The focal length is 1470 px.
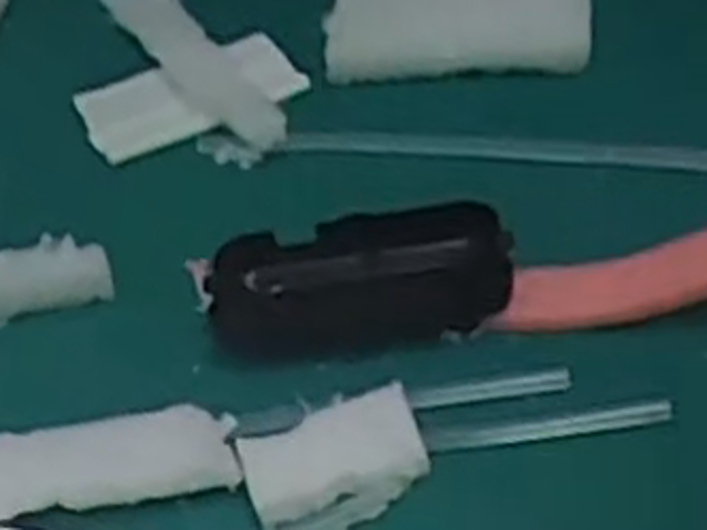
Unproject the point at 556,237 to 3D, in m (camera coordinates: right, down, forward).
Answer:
(0.088, -0.012, 0.636)

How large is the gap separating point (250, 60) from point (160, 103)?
1.80 inches

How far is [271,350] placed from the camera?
549 mm

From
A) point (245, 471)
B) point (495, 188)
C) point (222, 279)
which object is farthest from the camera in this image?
point (495, 188)

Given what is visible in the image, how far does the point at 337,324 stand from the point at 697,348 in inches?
5.29

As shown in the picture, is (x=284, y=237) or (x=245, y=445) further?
(x=284, y=237)

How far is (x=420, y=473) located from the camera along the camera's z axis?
1.613ft

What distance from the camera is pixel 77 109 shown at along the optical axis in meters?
0.69

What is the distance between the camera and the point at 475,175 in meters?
0.62

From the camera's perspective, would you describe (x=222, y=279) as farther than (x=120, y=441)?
Yes

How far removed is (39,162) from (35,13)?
0.417 ft

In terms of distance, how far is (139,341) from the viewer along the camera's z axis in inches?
22.58

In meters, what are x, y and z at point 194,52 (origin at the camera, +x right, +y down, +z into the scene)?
(-0.074, -0.099, 0.696)

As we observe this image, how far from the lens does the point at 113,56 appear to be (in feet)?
2.33

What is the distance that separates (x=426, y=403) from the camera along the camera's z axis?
0.52m

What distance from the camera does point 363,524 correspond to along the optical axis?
48.5 centimetres

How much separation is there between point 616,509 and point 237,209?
0.688ft

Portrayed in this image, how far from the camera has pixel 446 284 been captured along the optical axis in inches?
22.14

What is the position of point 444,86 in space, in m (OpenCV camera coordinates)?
(0.040, -0.079, 0.661)

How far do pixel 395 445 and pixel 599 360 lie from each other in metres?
0.08

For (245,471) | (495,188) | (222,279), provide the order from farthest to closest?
(495,188), (222,279), (245,471)

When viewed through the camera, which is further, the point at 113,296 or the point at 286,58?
the point at 286,58

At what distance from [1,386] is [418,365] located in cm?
16.4
